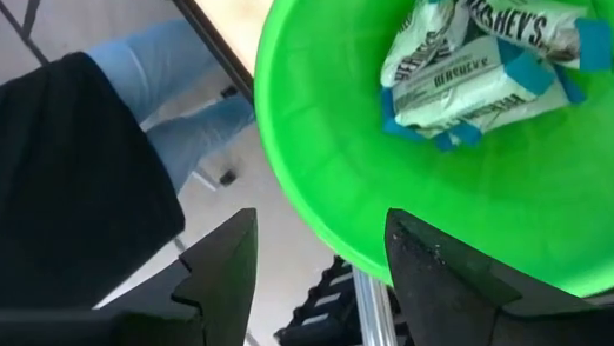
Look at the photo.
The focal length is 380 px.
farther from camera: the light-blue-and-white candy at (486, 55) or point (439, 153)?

Point (439, 153) is deeper.

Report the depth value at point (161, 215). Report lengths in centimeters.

64.7 cm, roughly.

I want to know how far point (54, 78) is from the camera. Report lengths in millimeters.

About 558 mm from the camera.

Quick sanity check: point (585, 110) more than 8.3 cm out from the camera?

yes

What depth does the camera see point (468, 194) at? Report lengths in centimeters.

23.1 cm, roughly.

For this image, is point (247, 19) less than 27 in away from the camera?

yes

